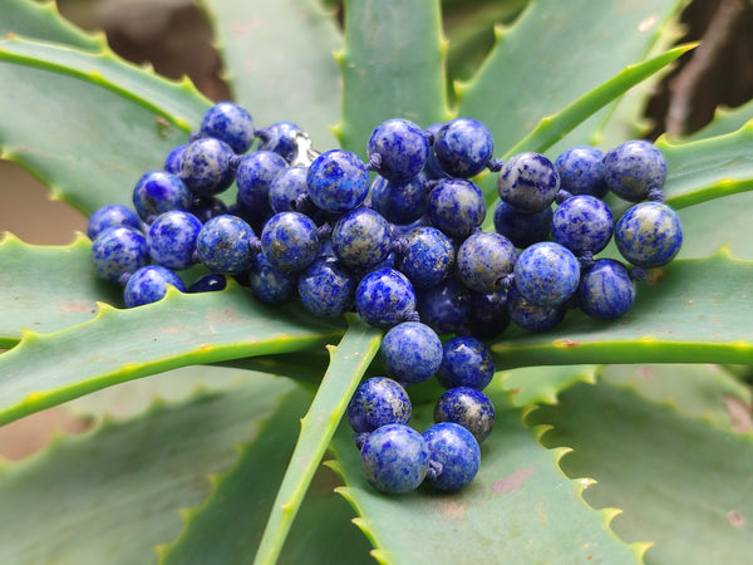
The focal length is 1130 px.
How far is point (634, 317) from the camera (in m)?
0.17
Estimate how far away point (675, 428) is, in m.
0.21
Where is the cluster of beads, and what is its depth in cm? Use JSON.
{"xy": [394, 252], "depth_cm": 17.9}
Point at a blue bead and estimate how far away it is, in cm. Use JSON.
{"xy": [452, 456], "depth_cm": 16.3}
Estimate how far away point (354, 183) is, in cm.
17.2
